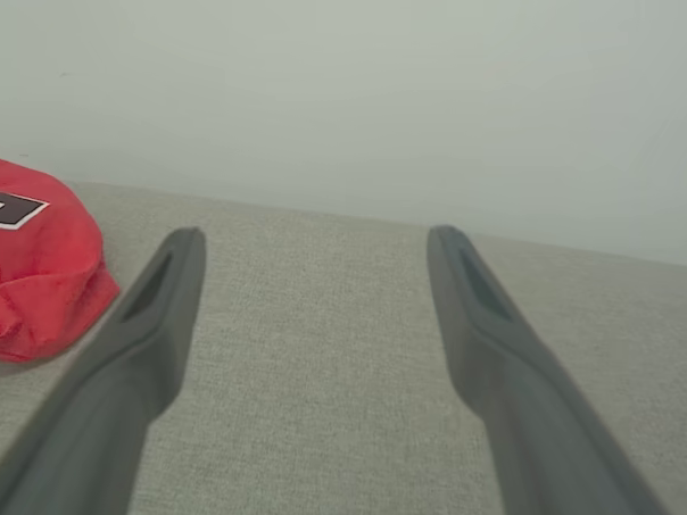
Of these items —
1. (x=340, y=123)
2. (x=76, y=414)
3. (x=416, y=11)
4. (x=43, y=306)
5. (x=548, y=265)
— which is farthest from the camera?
(x=340, y=123)

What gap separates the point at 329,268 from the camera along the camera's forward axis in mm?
406

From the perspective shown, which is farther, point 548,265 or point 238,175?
point 238,175

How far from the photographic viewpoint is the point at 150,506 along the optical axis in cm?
23.7

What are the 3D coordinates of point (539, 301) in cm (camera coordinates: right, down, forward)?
(13.8, 3.1, 39.8)

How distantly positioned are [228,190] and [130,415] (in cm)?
62.9

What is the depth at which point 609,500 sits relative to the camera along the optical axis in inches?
2.34

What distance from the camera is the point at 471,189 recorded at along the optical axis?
2.199 feet

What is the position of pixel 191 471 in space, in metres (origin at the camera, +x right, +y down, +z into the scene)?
(-0.068, 0.094, 0.252)

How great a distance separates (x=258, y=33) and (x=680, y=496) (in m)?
0.542

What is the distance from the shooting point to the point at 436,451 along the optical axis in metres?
0.276

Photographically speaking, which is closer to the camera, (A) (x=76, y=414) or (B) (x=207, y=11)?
(A) (x=76, y=414)

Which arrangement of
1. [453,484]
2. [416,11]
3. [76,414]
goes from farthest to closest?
[416,11], [453,484], [76,414]

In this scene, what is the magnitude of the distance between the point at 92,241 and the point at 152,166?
366 millimetres

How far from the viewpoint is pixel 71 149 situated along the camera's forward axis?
67.4 cm

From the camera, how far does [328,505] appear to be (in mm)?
247

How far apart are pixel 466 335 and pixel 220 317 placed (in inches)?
10.82

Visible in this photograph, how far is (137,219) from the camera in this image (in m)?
0.438

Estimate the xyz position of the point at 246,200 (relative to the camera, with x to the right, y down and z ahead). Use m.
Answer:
(-0.123, -0.072, 0.689)

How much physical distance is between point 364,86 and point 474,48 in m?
0.127

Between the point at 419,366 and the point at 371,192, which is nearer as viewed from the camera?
the point at 419,366

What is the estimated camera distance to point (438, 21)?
1.874 ft

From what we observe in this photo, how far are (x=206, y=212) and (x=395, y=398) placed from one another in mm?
250
